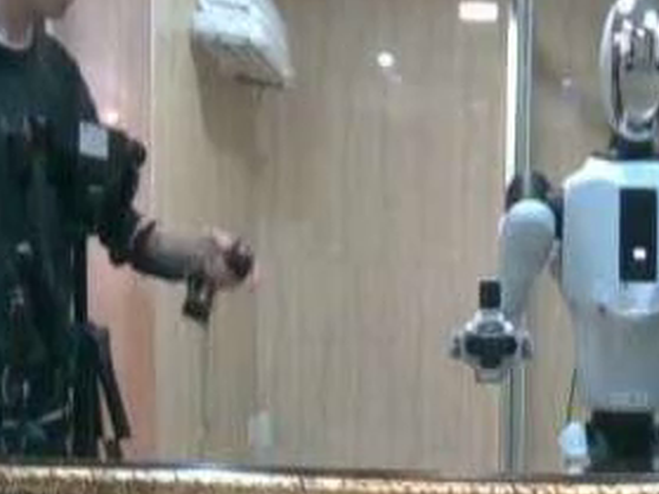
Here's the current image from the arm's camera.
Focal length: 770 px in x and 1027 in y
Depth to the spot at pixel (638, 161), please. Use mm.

about 1316 mm

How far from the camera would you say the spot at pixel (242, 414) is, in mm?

about 2277 mm

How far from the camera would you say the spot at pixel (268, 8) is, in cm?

about 270.2 cm

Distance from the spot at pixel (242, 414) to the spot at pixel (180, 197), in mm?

about 538 mm

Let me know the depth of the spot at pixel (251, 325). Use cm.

about 242.0 cm

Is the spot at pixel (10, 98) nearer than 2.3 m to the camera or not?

yes

